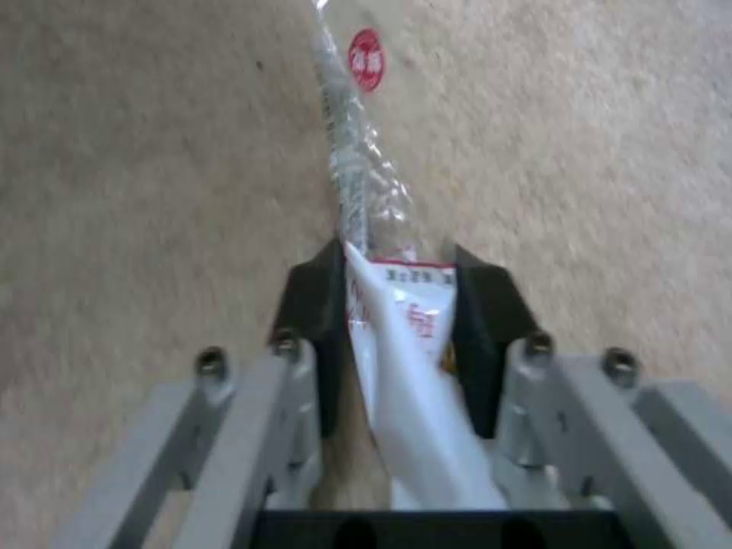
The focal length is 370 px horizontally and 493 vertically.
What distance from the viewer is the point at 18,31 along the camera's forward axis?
13.4 centimetres

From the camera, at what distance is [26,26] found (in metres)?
0.134

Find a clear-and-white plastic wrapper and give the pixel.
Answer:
[359,168]
